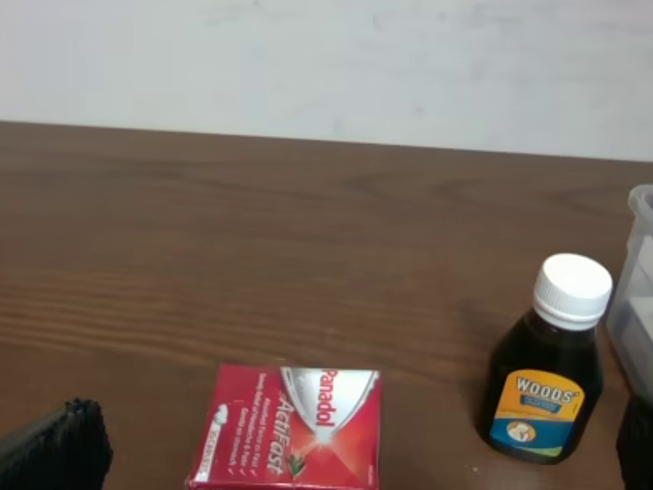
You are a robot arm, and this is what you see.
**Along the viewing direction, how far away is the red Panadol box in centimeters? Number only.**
24.9

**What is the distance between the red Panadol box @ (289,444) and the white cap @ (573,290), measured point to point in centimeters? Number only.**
14.4

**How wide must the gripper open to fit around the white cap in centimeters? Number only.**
3.1

